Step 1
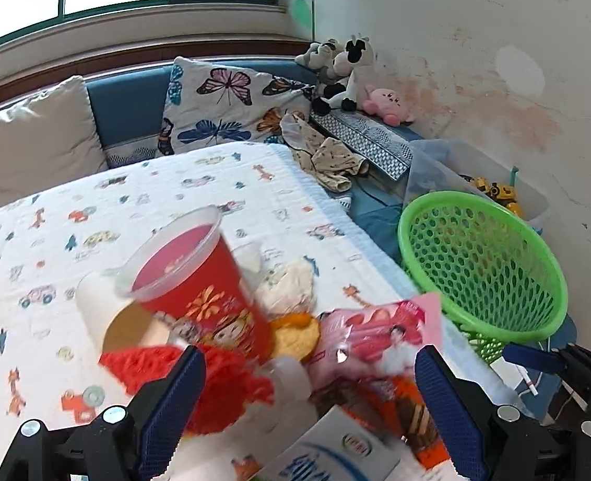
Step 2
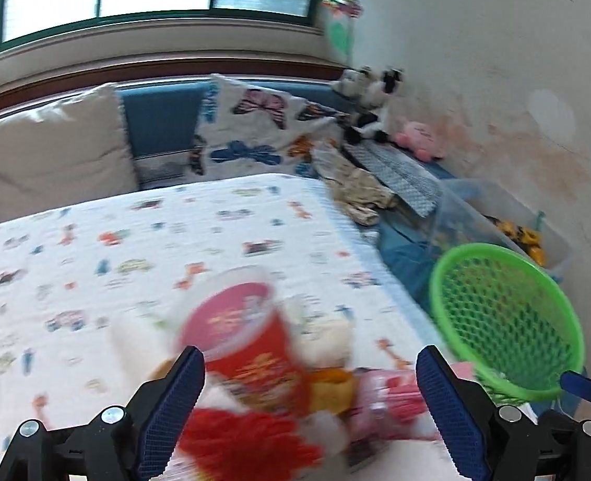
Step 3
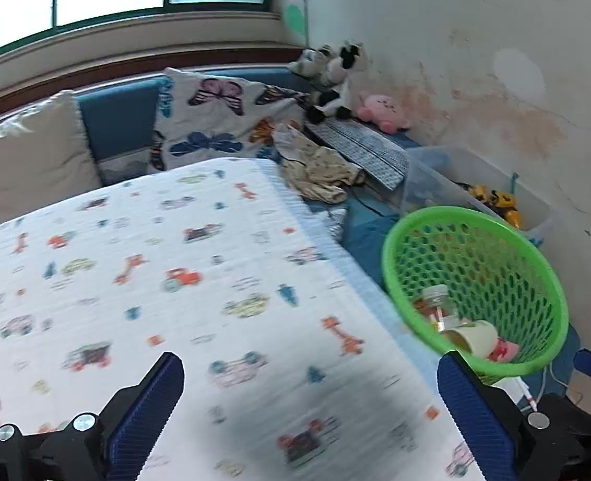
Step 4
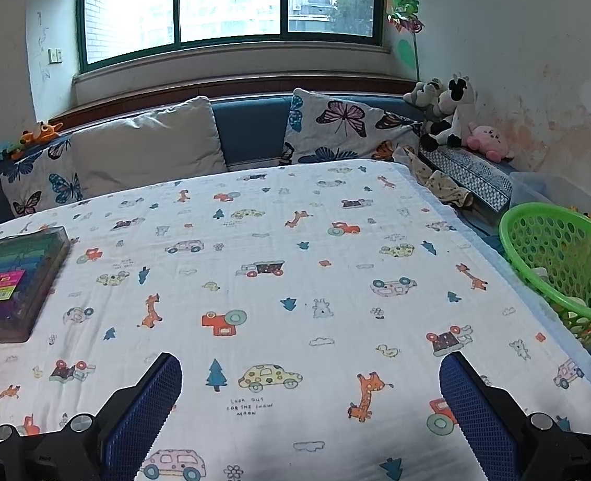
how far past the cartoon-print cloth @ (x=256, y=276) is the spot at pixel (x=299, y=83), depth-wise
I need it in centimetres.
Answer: 115.7
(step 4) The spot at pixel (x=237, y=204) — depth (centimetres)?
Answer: 51.9
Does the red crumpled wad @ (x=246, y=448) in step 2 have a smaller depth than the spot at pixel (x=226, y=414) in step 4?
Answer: yep
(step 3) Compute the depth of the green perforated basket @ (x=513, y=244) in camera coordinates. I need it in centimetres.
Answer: 41.1
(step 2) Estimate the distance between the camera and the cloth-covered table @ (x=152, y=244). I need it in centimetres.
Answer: 41.1
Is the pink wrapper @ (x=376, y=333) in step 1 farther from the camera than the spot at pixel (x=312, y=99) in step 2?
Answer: nope
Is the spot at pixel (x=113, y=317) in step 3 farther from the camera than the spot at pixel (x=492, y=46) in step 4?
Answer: nope
